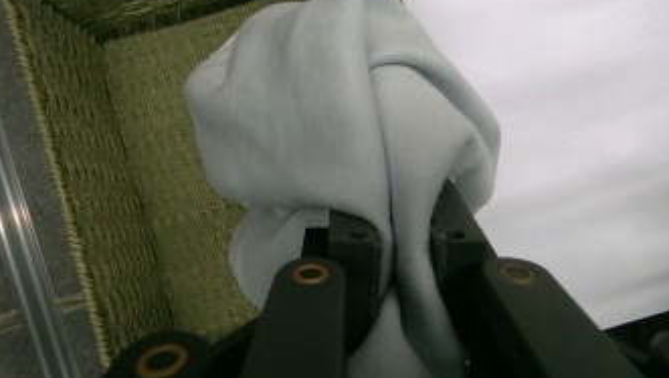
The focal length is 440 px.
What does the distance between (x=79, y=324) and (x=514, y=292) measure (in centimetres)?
130.1

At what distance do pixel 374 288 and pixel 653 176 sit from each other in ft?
1.43

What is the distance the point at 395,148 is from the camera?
91 mm

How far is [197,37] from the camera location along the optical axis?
401 mm

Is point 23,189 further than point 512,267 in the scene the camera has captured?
Yes

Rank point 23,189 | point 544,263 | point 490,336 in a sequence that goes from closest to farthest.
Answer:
point 490,336, point 544,263, point 23,189

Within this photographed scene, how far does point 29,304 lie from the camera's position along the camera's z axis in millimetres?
1092

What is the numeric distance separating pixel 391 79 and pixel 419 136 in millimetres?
15

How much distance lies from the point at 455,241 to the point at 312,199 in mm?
32

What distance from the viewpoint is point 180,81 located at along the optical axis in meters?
0.40

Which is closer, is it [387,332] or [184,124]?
[387,332]

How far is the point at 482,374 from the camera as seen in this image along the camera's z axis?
7.4cm

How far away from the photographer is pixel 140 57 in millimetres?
403

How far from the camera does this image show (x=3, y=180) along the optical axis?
1071mm

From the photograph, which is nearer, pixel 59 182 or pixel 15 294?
pixel 59 182

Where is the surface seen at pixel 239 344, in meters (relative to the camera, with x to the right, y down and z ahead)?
(-0.015, 0.024, 0.068)

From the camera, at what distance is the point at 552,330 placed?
59mm

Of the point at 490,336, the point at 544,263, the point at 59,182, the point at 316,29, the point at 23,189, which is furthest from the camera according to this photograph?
the point at 23,189

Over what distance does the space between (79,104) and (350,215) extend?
0.33m

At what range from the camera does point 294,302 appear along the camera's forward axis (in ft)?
0.22

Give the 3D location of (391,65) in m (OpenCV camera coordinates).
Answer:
(0.013, -0.029, 0.102)

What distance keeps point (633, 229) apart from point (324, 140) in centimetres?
42.8

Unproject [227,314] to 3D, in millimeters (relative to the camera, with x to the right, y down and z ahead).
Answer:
(-98, 115, 409)
